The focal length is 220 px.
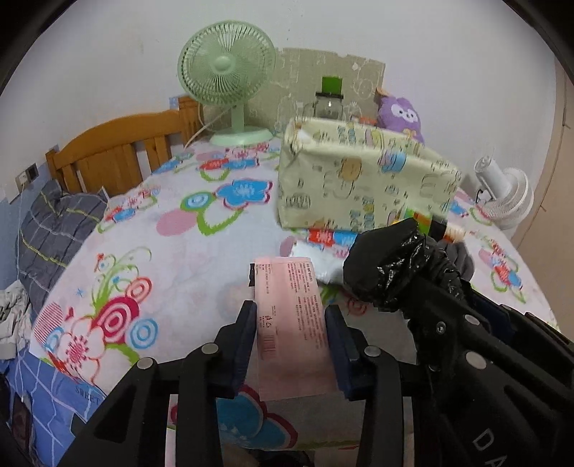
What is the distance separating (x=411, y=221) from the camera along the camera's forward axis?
101 mm

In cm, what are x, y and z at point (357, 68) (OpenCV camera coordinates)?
(20.3, -54.6, 46.9)

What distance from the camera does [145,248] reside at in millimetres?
210

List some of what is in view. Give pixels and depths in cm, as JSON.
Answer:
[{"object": "patterned fabric box", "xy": [362, 179], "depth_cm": 18.8}]

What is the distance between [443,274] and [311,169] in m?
0.138

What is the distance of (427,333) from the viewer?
74 millimetres

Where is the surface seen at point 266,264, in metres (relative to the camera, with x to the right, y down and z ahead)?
(-0.015, 0.009, 0.145)

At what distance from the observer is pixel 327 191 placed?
0.200 metres

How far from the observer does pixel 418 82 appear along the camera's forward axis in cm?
46.4

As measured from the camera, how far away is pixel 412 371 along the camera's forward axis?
2.60 inches

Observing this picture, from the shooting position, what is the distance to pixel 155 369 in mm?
61

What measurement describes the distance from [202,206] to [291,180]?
0.462 ft

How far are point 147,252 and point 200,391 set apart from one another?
0.657 ft

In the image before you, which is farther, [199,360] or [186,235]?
[186,235]

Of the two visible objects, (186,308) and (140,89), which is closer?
(186,308)

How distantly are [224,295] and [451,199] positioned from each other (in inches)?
9.99

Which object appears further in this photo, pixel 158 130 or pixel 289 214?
pixel 158 130

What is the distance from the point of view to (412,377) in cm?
6.3
